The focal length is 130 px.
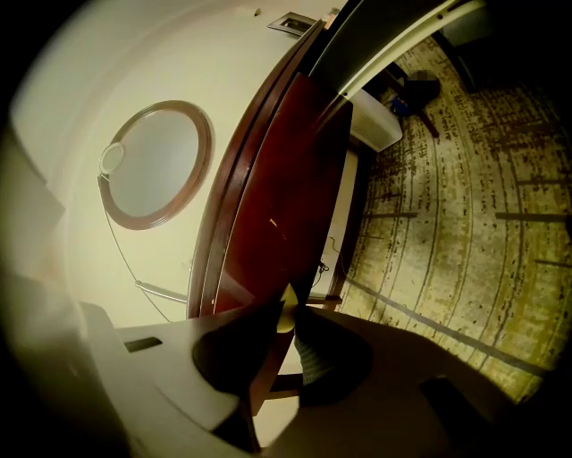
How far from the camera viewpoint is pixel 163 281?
1.878ft

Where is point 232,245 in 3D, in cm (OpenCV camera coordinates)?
(-4.9, 1.1, 11.9)

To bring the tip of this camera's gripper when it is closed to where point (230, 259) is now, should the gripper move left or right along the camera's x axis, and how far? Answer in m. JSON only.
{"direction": "left", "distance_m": 0.045}

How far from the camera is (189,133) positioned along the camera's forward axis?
543 mm

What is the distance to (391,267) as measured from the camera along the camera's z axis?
22.65 inches

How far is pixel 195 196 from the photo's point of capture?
59.8 cm

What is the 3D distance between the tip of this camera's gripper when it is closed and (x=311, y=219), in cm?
7.5

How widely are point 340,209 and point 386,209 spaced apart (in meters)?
0.29

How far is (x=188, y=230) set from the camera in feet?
1.97

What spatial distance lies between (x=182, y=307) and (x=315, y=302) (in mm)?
787

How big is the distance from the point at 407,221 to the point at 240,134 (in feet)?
2.60

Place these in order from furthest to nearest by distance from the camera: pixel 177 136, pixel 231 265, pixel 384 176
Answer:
1. pixel 384 176
2. pixel 177 136
3. pixel 231 265

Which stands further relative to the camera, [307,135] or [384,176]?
[384,176]

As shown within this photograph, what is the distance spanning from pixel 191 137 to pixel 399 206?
1.20 metres

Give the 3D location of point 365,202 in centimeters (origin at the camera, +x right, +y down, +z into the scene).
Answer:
(56.9, -22.0, 86.1)

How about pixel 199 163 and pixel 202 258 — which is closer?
pixel 202 258

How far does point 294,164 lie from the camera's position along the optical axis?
0.402ft

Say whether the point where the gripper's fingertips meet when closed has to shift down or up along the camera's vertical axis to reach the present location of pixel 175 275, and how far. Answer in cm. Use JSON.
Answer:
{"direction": "down", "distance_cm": 17.1}

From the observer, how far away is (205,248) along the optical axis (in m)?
0.12

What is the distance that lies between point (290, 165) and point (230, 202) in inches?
2.71

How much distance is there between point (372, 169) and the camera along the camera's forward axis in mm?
848

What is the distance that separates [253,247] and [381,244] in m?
0.80

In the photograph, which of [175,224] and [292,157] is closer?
[292,157]

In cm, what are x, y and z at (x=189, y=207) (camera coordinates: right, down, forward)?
(-49.2, -13.1, 59.4)

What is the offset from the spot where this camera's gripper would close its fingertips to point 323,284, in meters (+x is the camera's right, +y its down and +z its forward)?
(0.249, 0.280, 0.720)

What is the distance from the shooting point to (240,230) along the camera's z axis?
0.12m

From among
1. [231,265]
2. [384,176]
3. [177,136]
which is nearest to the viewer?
[231,265]
